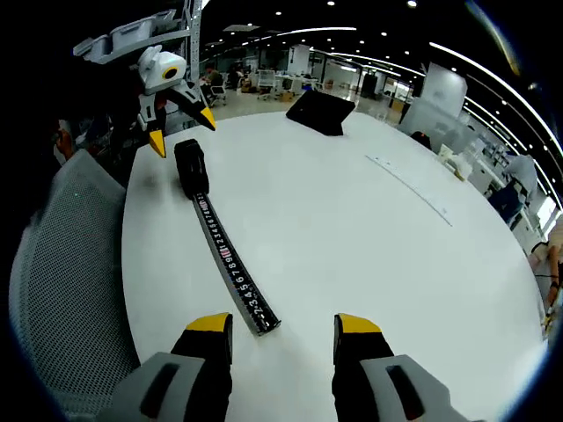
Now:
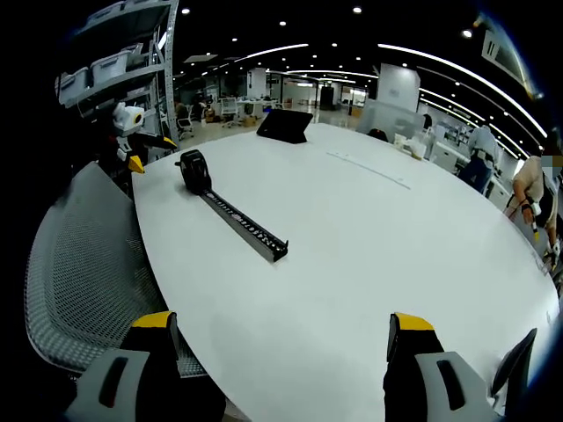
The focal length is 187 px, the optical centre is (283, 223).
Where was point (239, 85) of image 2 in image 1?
[280, 59]
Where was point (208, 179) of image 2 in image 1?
[205, 178]
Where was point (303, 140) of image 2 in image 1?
[339, 132]
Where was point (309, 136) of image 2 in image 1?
[346, 128]
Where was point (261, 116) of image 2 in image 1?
[299, 93]
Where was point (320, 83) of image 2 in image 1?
[364, 69]
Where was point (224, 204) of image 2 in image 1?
[216, 221]
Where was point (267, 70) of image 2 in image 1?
[311, 48]
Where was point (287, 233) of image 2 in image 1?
[285, 287]
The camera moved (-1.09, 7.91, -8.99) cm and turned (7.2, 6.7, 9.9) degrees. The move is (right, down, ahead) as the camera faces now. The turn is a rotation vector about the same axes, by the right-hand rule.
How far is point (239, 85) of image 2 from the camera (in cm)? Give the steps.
In image 1: (280, 59)
Lens distortion: too large to triangulate
Depth ≈ 470.3 cm
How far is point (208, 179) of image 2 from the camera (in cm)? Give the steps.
In image 1: (205, 178)
Lens distortion: too large to triangulate
Depth ≈ 35.7 cm
